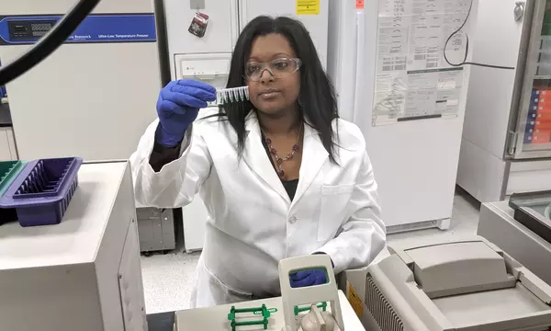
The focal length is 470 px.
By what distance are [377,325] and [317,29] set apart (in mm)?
1843

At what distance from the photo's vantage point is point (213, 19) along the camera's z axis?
2.34 meters

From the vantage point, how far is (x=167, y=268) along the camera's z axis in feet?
8.59

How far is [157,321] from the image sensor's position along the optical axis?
40.8 inches

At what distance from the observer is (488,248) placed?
937 millimetres

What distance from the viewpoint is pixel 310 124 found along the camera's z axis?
145cm

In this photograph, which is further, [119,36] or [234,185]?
[119,36]

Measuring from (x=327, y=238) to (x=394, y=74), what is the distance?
1.53 meters

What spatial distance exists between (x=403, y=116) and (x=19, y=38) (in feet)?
6.67

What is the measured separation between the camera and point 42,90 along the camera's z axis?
2316mm

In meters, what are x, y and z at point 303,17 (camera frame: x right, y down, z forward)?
(0.14, -0.76, 2.41)

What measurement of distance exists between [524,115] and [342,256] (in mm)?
2192

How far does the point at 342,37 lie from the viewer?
246cm

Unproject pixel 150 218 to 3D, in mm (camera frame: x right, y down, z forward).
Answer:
(-703, 296, 2633)

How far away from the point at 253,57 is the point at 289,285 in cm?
78

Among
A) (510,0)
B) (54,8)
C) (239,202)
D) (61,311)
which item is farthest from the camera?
(510,0)

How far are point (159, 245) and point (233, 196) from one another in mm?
1564

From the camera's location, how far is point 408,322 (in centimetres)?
78

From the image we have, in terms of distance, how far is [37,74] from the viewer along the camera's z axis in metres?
2.28

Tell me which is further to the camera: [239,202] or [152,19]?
[152,19]

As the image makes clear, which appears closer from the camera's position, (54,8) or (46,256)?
(46,256)

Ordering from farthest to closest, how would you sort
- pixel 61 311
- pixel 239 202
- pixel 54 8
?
pixel 54 8, pixel 239 202, pixel 61 311

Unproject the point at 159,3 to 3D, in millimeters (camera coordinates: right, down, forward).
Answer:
(-627, -874, 2533)
